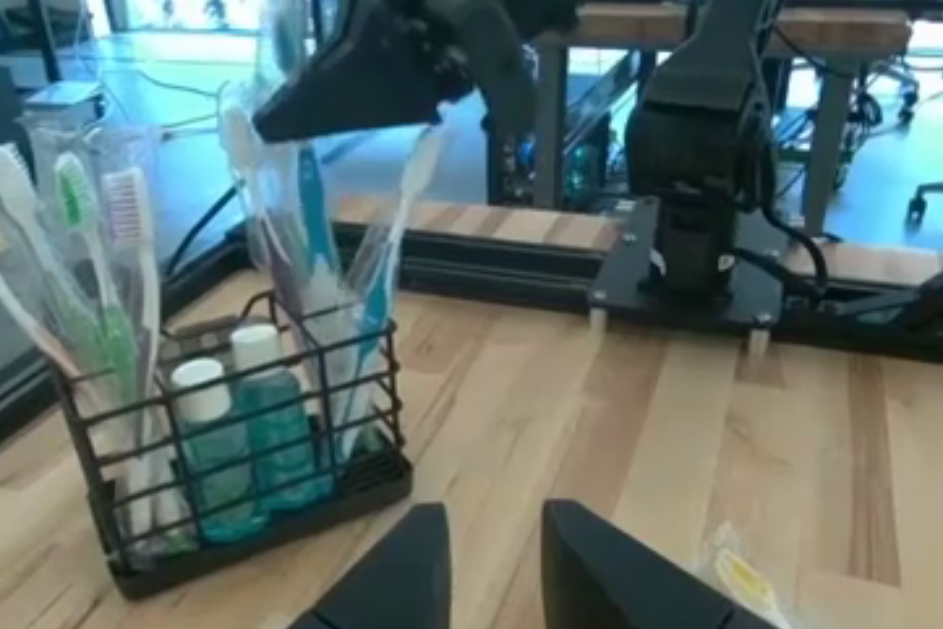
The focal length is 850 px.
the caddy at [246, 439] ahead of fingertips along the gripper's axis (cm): 26.2
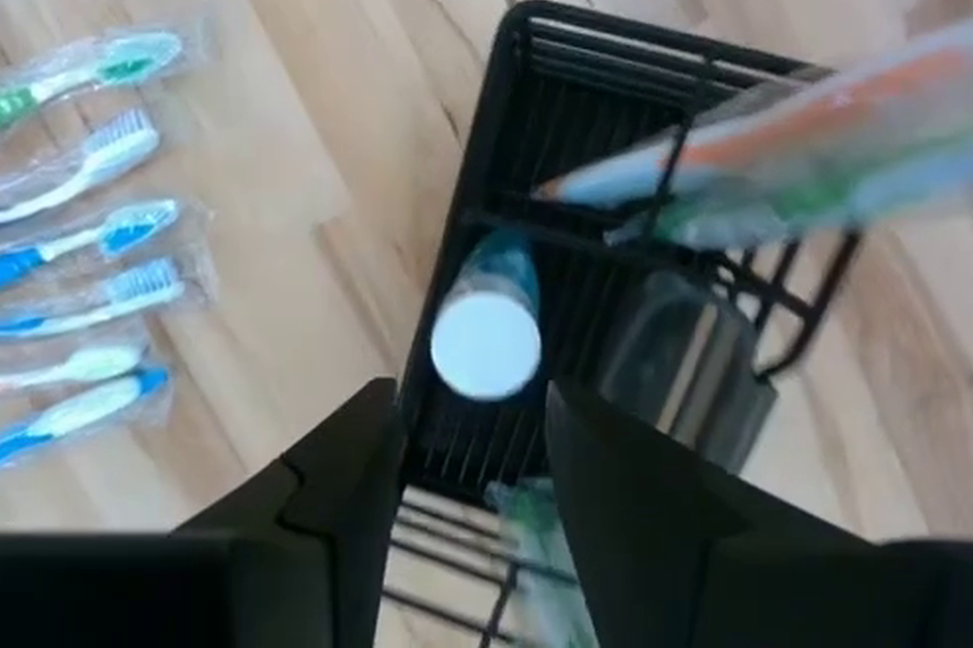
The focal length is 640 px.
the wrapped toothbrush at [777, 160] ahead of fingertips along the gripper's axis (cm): 1.5
